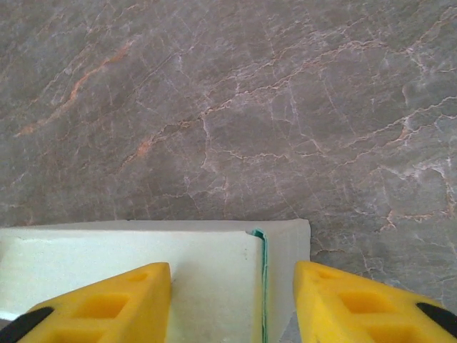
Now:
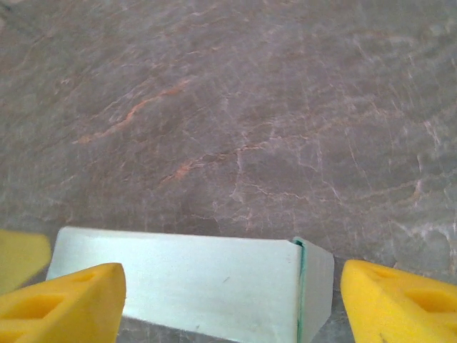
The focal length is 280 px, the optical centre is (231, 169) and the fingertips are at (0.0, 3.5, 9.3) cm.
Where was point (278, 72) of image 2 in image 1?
[234, 15]
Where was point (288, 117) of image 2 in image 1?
[252, 67]
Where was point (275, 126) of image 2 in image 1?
[239, 79]
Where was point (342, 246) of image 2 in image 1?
[331, 202]
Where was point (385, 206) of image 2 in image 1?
[372, 151]
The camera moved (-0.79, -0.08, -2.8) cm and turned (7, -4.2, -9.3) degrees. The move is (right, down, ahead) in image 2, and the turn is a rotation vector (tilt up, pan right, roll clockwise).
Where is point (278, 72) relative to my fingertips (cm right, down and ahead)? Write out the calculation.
In image 1: (234, 15)
Lens distortion: small
Without the rotation = (234, 15) rotated by (-7, 4.2, 9.3) degrees = (275, 60)
Shift in y = 60 - 72 = -12 px
Pixels from centre = 60 - 169 = -109 px
Depth = (focal length * move down - pixels from centre * move ahead) / shift = (280 * (-0.08) - (-109) * (-2.8)) / (-12) = (-22.4 - 305.2) / (-12) = -327.6 / (-12) = 27.3 cm
Right of the camera = (x - centre x) * depth / focal length = (278 - 231) * 27.3 / 280 = 4.6 cm
Down from the camera = (y - centre y) * depth / focal length = (72 - 169) * 27.3 / 280 = -9.5 cm
From the fingertips = (right, down, depth) - fingertips = (4.6, -9.5, 27.3) - (0.0, 3.5, 9.3) = (4.6, -13.0, 18.0) cm
Would the fingertips close on that exact spot? no
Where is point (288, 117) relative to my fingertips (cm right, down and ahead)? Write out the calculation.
In image 1: (252, 67)
Lens distortion: small
Without the rotation = (252, 67) rotated by (-7, 4.2, 9.3) degrees = (285, 110)
Shift in y = 110 - 117 = -7 px, too small to triangulate
Depth by eye ~ 24.4 cm
Right of the camera = (x - centre x) * depth / focal length = (288 - 231) * 24.4 / 280 = 5.0 cm
Down from the camera = (y - centre y) * depth / focal length = (117 - 169) * 24.4 / 280 = -4.5 cm
From the fingertips = (right, down, depth) - fingertips = (5.0, -4.5, 24.4) - (0.0, 3.5, 9.3) = (5.0, -8.0, 15.1) cm
Would the fingertips close on that exact spot? no
